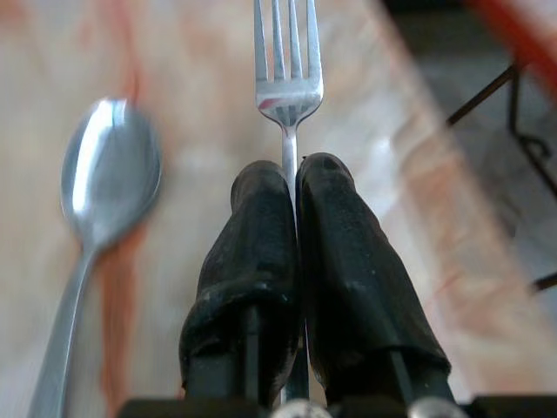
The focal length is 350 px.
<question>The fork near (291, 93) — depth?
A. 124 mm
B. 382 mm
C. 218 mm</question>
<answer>A</answer>
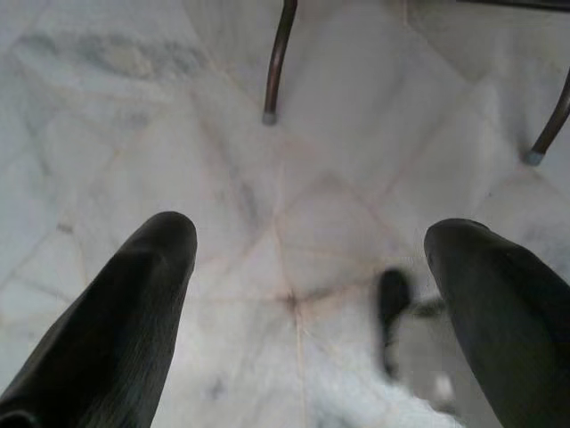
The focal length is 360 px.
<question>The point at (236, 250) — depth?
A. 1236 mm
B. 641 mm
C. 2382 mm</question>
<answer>B</answer>
